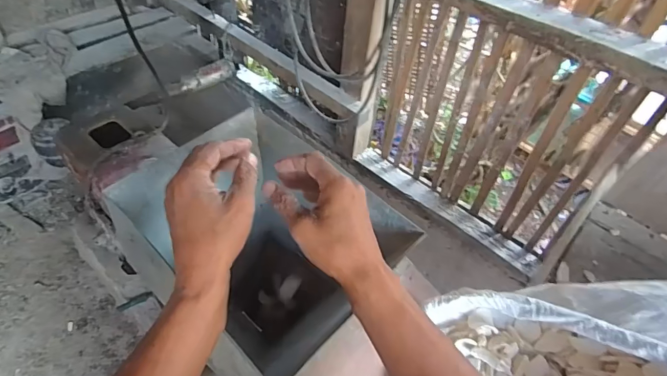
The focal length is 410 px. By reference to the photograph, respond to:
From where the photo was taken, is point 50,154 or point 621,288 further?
point 50,154

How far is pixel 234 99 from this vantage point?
5.735 feet

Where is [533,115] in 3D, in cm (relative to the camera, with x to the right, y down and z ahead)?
(49.1, -17.8, 103.5)

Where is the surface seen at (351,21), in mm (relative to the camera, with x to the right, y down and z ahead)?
(47, -441, 1109)

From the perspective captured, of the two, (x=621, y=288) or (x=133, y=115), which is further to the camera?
(x=133, y=115)

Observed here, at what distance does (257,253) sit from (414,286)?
250mm

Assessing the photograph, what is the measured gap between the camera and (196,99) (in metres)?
1.742

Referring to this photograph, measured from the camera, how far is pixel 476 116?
1.121 m

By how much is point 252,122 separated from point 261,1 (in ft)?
3.392

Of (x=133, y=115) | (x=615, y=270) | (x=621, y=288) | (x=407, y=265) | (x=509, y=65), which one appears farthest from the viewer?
(x=133, y=115)

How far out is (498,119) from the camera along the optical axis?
1.085 metres

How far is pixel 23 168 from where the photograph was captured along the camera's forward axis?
163.3 centimetres

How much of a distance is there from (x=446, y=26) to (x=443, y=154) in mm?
384

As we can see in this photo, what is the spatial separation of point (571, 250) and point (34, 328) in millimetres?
1689

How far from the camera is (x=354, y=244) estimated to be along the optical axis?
1.159 feet

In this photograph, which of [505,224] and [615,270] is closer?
[615,270]

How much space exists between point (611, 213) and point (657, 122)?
0.656ft

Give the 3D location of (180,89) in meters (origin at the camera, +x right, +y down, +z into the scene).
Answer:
(-0.553, -0.353, 1.470)

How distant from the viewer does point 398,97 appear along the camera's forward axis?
4.111ft

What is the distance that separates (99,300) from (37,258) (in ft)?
1.152

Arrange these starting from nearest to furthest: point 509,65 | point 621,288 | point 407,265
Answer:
point 621,288, point 407,265, point 509,65

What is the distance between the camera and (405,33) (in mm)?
1116

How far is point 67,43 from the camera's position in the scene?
164.0 centimetres
